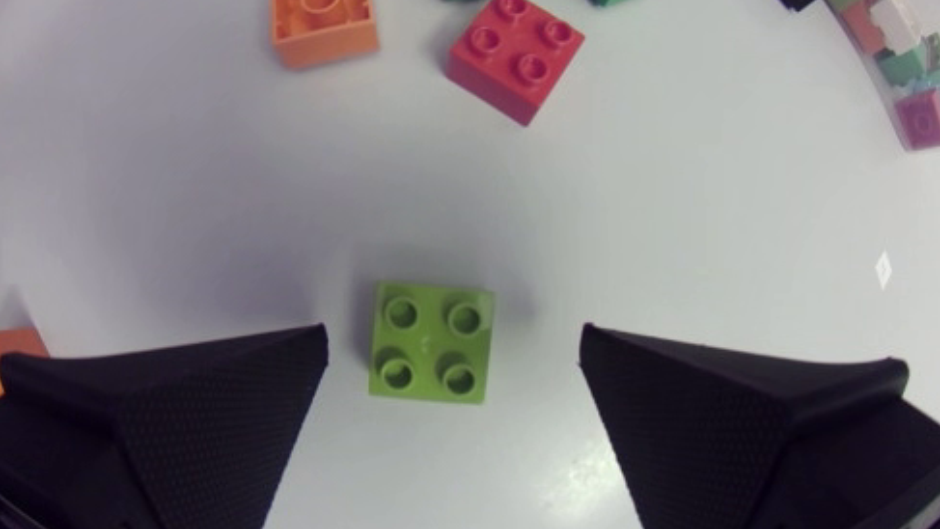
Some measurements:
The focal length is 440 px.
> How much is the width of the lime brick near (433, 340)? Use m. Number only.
0.031
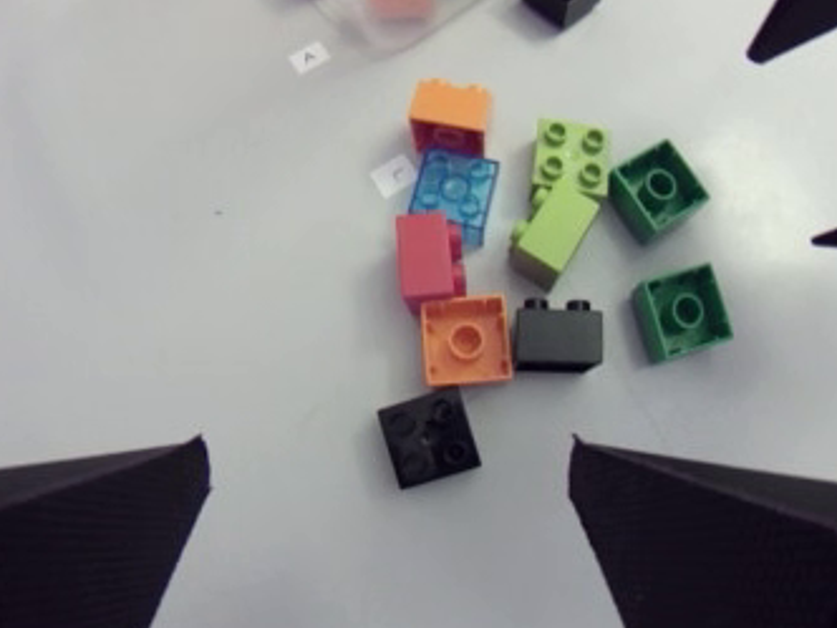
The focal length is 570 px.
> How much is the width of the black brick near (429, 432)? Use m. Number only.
0.031
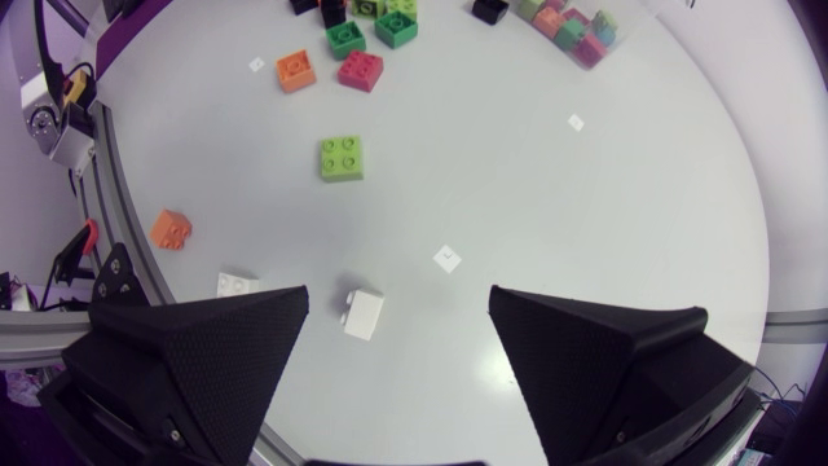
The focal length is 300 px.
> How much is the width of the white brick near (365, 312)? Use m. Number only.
0.023
